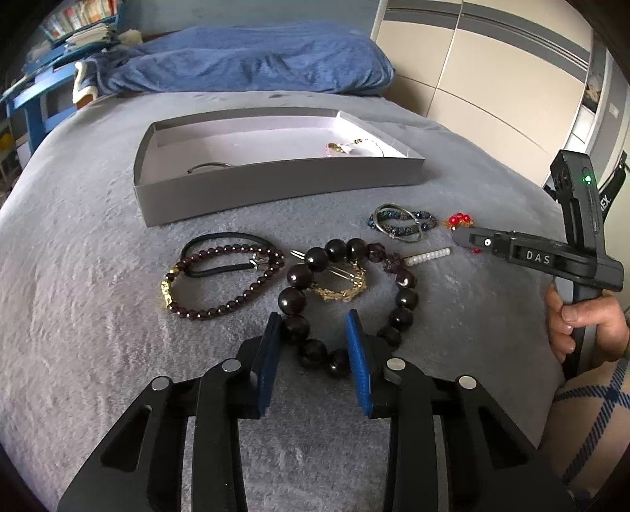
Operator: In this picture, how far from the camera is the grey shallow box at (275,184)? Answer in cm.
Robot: 17.8 centimeters
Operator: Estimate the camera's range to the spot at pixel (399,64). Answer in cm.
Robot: 129.8 centimeters
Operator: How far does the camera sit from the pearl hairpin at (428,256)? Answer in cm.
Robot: 17.3 centimeters
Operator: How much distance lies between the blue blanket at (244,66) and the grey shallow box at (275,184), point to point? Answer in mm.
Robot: 883 millimeters
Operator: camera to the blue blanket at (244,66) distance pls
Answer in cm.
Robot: 68.1 centimeters
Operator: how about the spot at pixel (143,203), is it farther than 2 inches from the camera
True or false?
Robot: true
